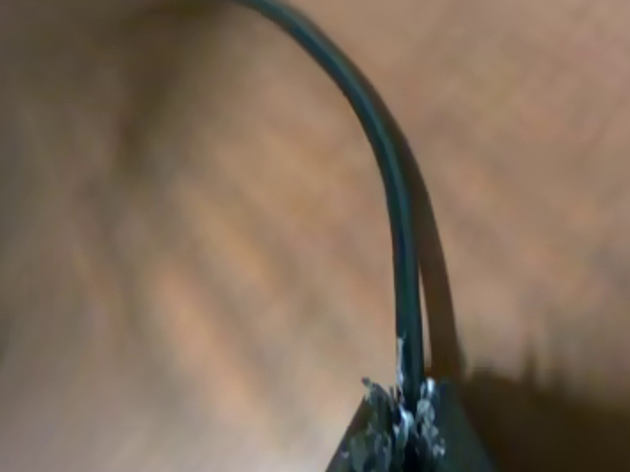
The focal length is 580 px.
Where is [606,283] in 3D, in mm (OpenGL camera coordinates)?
(49, -8, -91)

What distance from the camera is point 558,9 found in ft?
0.38

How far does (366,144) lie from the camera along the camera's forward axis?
4.79 inches

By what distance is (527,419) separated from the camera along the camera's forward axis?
0.09 metres

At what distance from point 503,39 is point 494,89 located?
0.041 feet

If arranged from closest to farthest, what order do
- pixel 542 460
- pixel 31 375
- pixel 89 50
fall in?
pixel 542 460
pixel 31 375
pixel 89 50

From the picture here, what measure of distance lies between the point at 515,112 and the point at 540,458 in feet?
0.21

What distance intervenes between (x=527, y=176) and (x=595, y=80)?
0.079ft

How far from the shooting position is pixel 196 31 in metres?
0.16

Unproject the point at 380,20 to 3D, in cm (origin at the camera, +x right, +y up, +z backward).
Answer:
(1.6, 5.0, -13.3)

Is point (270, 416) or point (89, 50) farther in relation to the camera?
point (89, 50)

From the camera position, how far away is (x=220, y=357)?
11.8 cm

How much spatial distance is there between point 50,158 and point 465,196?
11.2 cm

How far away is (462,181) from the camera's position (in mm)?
109

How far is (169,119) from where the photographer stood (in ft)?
0.49

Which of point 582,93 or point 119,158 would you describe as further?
point 119,158

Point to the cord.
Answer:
[375,126]

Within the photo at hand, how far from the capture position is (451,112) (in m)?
0.12
